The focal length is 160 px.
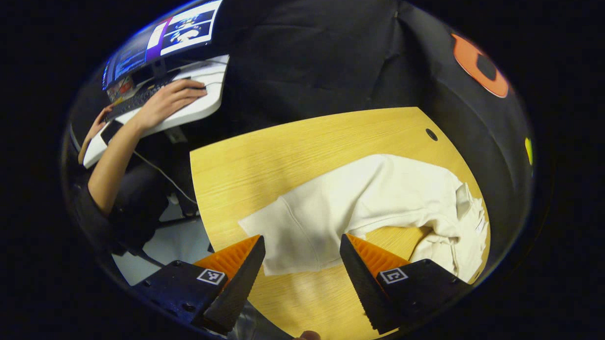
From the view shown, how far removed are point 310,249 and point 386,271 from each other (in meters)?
0.11

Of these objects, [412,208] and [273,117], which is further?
[273,117]

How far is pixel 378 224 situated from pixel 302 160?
0.15 m

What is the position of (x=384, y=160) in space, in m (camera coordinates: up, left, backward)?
(0.021, -0.143, -0.247)

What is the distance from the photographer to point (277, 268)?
0.469ft

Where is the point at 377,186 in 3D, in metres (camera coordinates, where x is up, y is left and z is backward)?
(-0.028, -0.112, -0.215)

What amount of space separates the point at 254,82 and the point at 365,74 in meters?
0.51

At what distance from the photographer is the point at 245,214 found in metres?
0.17

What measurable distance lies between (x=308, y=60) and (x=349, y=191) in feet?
2.08

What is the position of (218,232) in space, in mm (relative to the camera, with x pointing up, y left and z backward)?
(-84, 100, -154)

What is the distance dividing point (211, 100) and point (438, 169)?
0.54 meters

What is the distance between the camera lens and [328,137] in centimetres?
26.2

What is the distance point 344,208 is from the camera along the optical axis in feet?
0.63

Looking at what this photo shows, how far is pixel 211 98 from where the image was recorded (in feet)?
0.87

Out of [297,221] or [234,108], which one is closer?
[297,221]

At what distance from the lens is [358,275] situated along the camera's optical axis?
8.1 centimetres

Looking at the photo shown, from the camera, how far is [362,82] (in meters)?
0.58

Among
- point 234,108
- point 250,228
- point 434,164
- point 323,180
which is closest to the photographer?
point 250,228

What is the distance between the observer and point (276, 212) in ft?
0.58

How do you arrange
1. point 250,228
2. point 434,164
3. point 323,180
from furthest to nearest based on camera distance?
1. point 434,164
2. point 323,180
3. point 250,228

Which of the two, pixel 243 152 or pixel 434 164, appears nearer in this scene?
pixel 243 152

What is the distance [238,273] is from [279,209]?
111 mm

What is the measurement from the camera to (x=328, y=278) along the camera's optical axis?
0.14 meters
